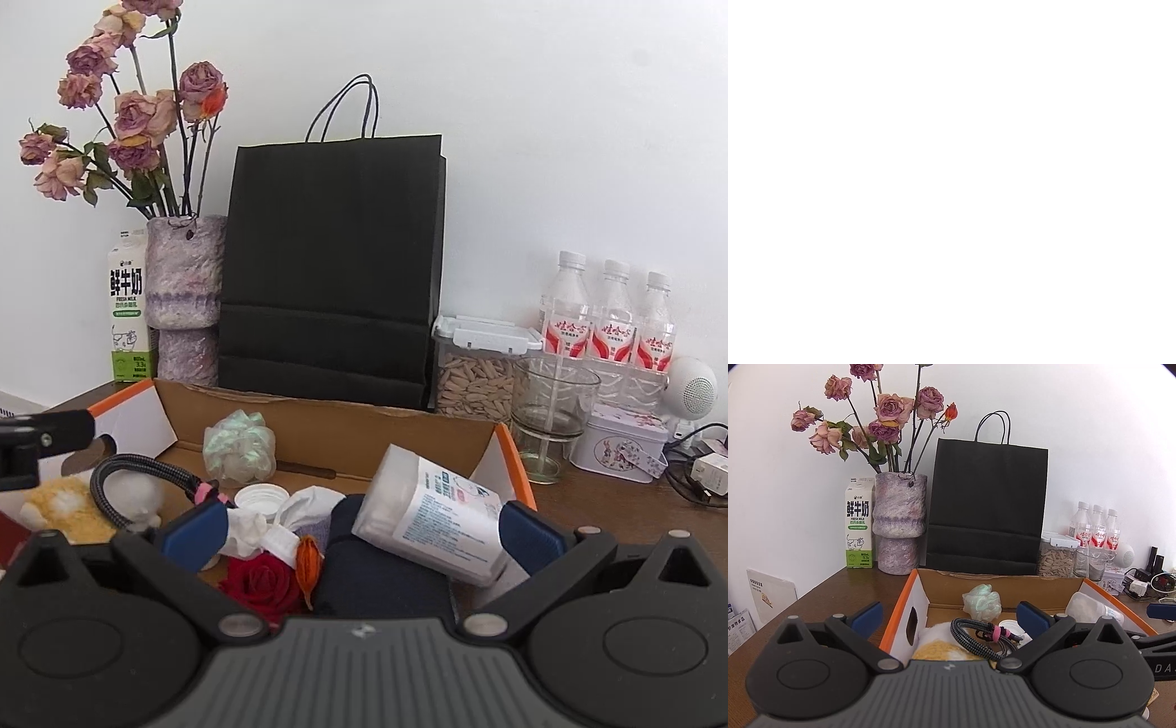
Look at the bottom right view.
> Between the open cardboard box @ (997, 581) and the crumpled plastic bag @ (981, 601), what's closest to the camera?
crumpled plastic bag
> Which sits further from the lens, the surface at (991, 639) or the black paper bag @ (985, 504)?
black paper bag @ (985, 504)
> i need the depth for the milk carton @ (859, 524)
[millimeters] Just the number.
490
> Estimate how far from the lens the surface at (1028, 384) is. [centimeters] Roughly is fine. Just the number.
44
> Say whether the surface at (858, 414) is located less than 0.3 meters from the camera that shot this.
no
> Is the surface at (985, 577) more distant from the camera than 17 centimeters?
yes
